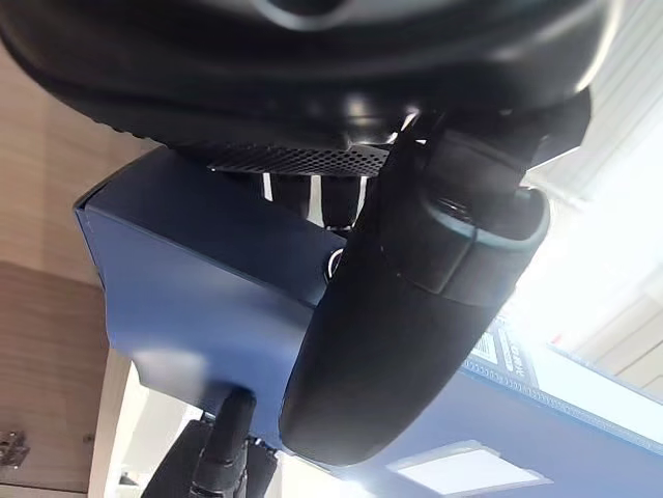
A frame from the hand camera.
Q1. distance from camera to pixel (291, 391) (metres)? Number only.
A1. 0.069

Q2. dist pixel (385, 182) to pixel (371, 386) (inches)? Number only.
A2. 1.5

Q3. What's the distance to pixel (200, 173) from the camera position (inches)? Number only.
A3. 3.6

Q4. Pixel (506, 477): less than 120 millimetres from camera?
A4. no

